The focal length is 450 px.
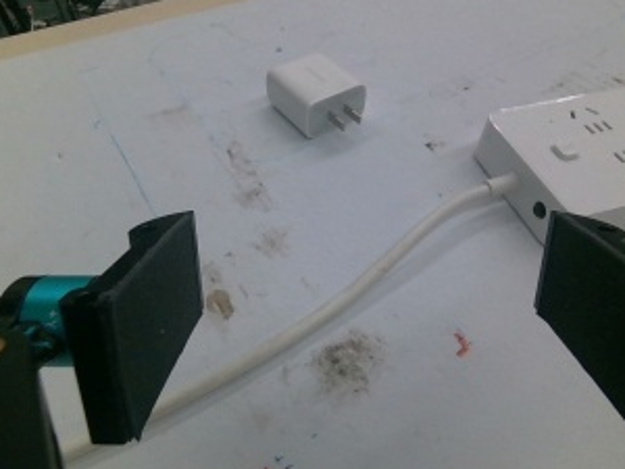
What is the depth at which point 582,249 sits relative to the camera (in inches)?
3.49

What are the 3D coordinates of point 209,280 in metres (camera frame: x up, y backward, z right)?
(-0.023, -0.226, -0.051)

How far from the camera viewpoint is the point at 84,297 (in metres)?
0.070

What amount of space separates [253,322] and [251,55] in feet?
0.766

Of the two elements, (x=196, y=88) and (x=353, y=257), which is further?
(x=196, y=88)

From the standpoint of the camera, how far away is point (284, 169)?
27.5cm

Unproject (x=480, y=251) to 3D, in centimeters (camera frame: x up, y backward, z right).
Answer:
(-0.9, -23.6, 8.9)

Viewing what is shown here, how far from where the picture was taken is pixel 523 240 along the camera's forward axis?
241mm

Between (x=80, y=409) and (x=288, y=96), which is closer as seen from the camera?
(x=80, y=409)

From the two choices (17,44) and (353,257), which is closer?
(353,257)

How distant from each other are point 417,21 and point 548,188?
9.41 inches

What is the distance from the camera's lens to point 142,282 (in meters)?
0.078

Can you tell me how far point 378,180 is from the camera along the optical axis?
0.270 m

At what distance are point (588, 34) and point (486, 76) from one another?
0.129 meters

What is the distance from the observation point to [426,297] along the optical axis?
21.9 cm

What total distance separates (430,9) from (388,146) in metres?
0.203

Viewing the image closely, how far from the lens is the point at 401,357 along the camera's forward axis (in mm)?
199
